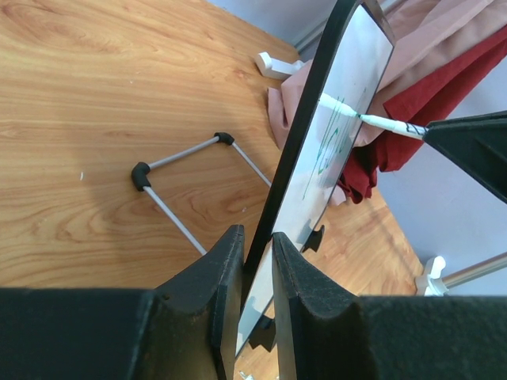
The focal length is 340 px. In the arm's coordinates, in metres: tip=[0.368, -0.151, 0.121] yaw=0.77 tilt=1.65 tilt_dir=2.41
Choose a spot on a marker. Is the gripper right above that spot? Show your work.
Marker: pixel (402, 128)
Spot straight below the gripper: (257, 236)
Error right in the image: about 0.112 m
Error up in the image: about 0.147 m
Image right, in the arm's axes = (cos(yaw), sin(yaw)) = (cos(0.77), sin(0.77)) = (0.718, 0.696)
Image up, in the arm's axes = (-sin(yaw), cos(yaw)) = (-0.696, 0.718)
Move = error right * image right + error up * image up = 0.112 * (0.718, 0.696) + 0.147 * (-0.696, 0.718) = (-0.022, 0.183) m
Target = tip + move = (0.368, -0.151) + (-0.022, 0.183) = (0.346, 0.032) m
Length of the move = sqrt((-0.022)^2 + 0.183^2) = 0.184 m
Lined up (within 0.02 m)? 0.184 >= 0.02, so no
